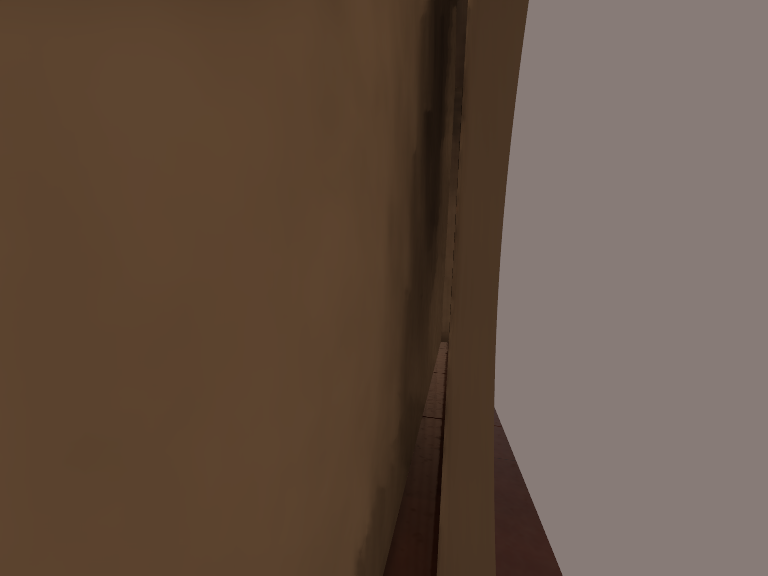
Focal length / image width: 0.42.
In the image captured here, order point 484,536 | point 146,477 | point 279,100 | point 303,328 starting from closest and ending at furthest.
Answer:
1. point 484,536
2. point 146,477
3. point 279,100
4. point 303,328

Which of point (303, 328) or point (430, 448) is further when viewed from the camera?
point (430, 448)

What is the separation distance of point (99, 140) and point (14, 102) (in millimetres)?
30

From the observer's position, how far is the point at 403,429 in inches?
52.63

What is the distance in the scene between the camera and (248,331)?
10.60 inches

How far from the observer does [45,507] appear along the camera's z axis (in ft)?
0.450

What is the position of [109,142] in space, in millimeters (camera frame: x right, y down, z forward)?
(-126, -67, 154)

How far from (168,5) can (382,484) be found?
102.4 centimetres

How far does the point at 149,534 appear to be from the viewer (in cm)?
18.7

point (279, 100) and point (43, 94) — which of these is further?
point (279, 100)

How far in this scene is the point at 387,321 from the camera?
0.866 metres

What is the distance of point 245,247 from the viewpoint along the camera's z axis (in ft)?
0.851

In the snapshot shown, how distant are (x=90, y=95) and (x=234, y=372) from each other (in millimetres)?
184

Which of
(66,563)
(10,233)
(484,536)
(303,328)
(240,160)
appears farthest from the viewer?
(303,328)

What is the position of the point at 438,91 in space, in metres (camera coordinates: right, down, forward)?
(0.362, -1.306, 2.236)

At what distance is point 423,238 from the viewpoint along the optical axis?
5.716 feet

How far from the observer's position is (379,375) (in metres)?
0.802

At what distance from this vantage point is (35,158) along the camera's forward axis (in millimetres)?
128

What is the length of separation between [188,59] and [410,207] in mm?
1019

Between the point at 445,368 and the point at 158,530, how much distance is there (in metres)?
4.148

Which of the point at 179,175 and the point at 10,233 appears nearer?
the point at 10,233

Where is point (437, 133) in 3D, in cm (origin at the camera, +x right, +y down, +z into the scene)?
(37.6, -108.7, 236.6)

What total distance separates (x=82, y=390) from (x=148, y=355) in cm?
3.4
